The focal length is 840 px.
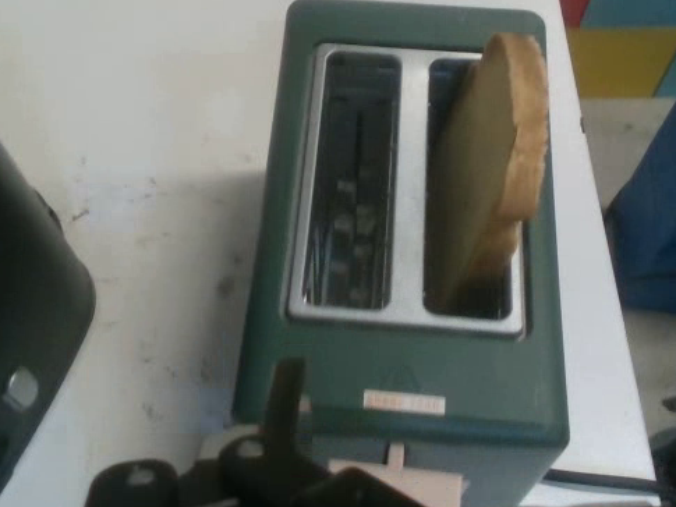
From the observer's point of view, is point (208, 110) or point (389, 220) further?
point (208, 110)

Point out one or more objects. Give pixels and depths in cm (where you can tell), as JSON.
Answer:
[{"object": "lever", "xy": [425, 490]}, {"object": "toast", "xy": [487, 163], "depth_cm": 34.1}, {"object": "toaster", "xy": [403, 372], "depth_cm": 32.0}]

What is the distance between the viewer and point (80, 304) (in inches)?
18.75

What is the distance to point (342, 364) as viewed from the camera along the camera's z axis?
1.052 ft

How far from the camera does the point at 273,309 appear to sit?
1.086ft

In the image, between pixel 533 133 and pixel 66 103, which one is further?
pixel 66 103

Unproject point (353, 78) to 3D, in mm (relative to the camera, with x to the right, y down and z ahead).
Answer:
(7, -86, 410)

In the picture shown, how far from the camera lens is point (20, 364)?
0.427 metres

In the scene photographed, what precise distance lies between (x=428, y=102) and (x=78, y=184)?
264 mm

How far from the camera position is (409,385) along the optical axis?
12.50 inches

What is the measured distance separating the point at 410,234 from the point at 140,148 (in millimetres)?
271

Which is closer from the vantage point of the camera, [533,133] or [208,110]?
[533,133]

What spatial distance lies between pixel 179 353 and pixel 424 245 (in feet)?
0.588

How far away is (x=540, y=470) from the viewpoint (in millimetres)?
335

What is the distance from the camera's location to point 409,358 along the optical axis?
322mm

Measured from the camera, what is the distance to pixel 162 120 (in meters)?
0.569

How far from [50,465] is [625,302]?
0.846 meters

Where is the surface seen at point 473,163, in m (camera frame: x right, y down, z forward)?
(0.058, -0.038, 0.359)
